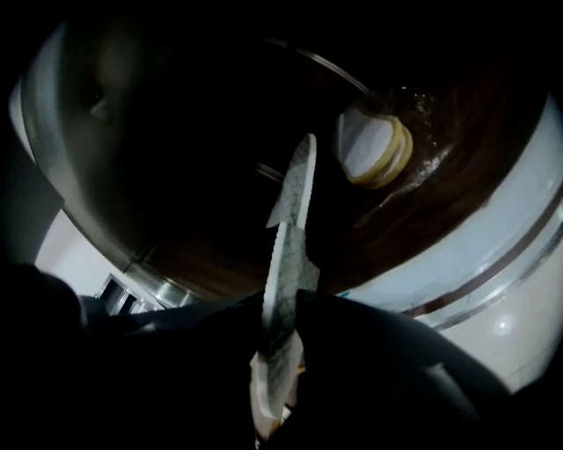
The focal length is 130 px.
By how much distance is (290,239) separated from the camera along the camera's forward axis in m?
0.094

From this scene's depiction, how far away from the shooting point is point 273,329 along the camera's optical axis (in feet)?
0.268

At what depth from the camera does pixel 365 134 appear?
12.1cm

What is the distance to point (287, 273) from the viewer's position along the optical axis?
0.307 feet

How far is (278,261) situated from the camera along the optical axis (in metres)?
0.090

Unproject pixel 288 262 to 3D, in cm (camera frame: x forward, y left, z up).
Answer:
(9.4, -0.4, -2.8)

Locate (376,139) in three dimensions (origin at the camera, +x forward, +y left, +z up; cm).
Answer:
(10.1, -9.0, 8.2)

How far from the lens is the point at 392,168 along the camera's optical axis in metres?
0.087

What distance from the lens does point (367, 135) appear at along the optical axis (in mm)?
117

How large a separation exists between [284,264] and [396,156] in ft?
0.406

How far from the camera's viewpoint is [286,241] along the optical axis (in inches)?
3.65

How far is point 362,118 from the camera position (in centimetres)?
13.4

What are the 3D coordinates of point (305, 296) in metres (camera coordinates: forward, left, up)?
(0.087, -0.016, -0.052)
